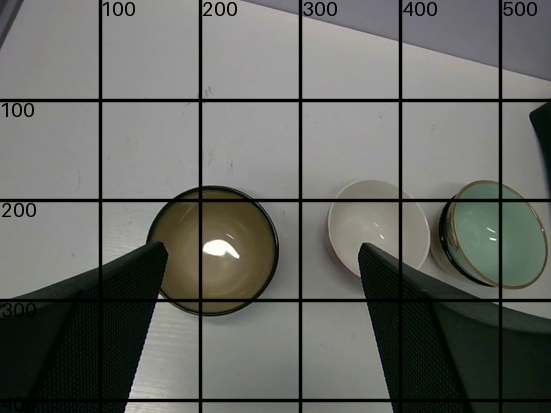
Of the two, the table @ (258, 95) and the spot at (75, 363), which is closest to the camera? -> the spot at (75, 363)
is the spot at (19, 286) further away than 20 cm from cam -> yes
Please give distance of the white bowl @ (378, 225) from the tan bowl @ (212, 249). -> 20.0 cm
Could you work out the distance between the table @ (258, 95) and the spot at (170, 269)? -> 25.5 cm
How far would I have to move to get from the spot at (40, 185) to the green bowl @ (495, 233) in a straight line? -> 52.8 cm
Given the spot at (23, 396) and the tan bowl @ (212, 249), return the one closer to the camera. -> the spot at (23, 396)
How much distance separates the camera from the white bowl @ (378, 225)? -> 40.7 cm
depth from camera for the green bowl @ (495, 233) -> 40.2 cm
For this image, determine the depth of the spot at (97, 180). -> 38.0 cm
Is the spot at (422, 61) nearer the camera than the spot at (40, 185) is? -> no
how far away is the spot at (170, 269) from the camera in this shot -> 33.2 cm
